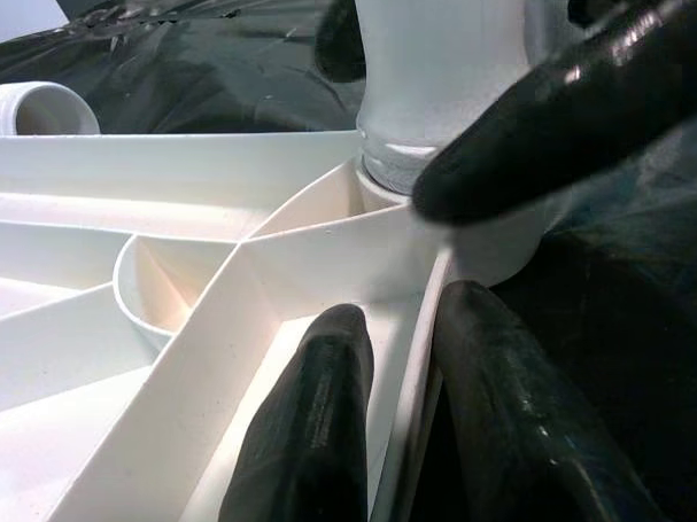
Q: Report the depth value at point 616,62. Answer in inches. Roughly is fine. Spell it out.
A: three inches
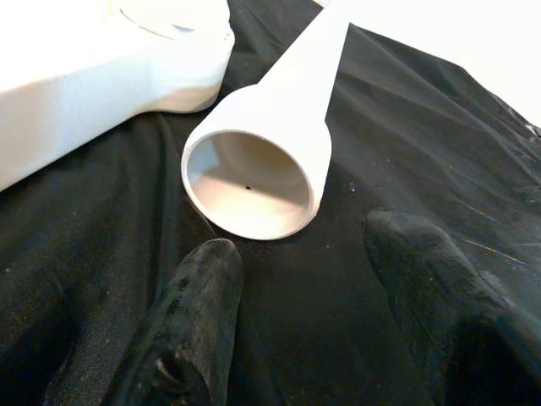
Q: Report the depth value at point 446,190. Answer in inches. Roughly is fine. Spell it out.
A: nine inches
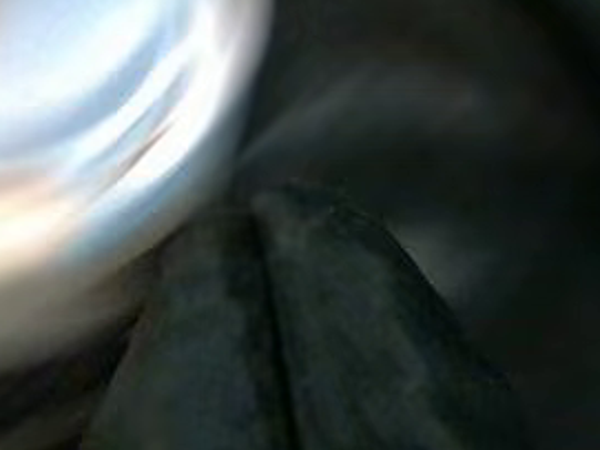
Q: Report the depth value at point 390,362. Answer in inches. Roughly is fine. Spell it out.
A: three inches
